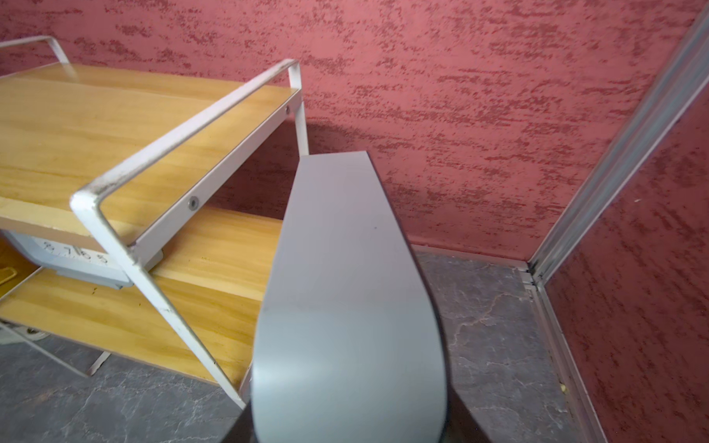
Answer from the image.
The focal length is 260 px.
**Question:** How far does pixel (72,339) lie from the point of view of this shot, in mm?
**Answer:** 258 millimeters

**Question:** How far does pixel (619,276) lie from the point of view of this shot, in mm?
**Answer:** 398 millimeters

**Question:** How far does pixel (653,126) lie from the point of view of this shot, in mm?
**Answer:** 356 millimeters

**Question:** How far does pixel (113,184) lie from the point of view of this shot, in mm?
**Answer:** 103 millimeters

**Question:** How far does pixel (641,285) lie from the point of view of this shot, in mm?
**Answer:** 365 millimeters

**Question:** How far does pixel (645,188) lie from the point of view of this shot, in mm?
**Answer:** 374 millimeters

